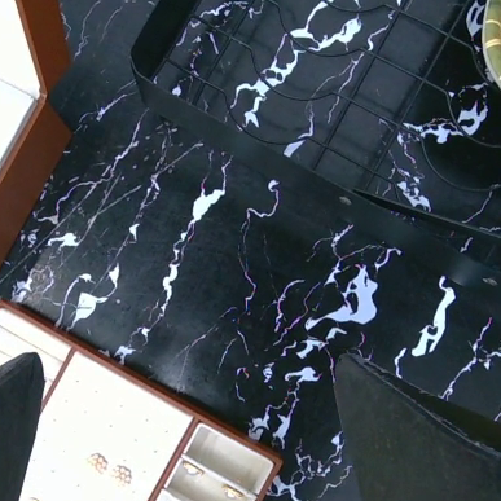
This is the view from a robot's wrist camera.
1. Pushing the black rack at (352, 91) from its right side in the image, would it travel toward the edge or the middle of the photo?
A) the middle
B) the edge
A
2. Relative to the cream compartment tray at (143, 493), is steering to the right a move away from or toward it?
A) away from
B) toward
A
